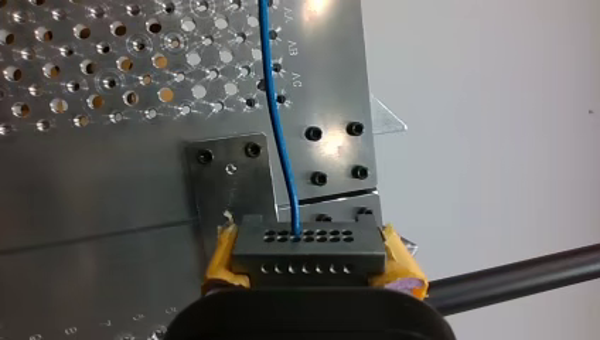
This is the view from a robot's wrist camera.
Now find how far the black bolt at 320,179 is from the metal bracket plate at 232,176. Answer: About 59 mm.
